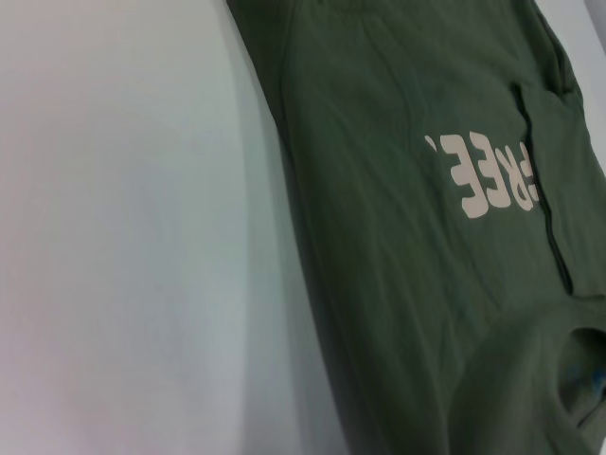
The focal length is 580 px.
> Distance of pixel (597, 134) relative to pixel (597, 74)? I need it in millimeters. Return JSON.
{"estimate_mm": 160}
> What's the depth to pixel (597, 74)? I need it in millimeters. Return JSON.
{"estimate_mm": 775}
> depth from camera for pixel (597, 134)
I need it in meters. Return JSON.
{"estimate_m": 0.663}
